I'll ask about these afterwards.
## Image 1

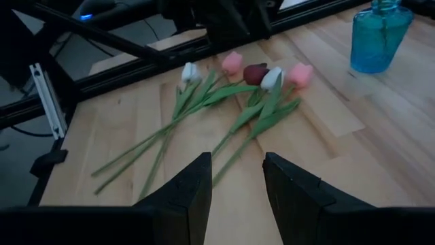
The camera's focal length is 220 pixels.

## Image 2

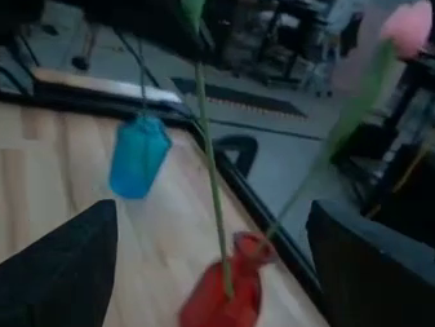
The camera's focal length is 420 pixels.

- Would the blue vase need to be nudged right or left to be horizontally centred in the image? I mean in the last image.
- Right
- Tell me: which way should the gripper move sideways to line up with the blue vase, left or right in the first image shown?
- Right
